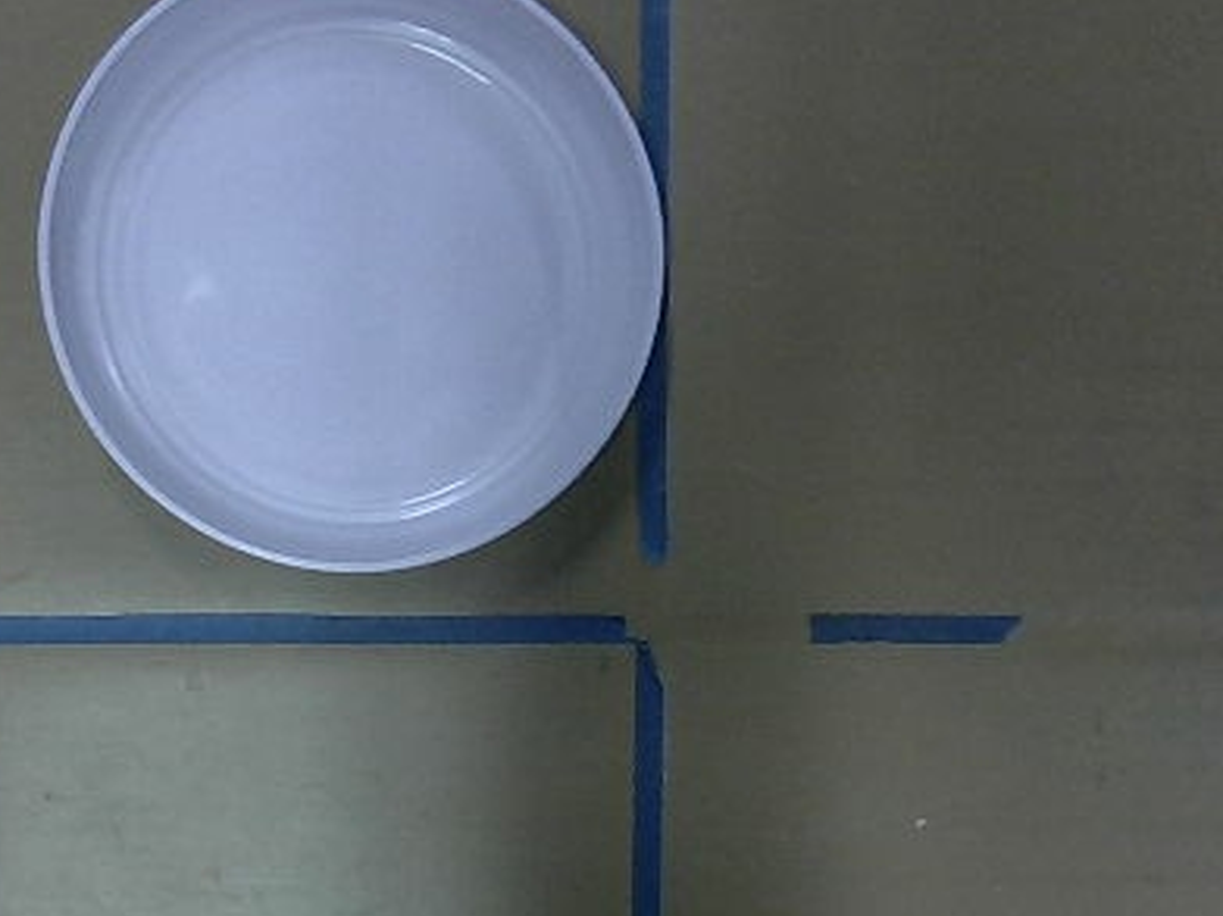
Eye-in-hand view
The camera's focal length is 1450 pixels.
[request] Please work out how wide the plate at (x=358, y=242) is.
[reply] roughly 20.0 centimetres
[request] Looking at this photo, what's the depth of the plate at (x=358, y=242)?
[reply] roughly 48.3 centimetres
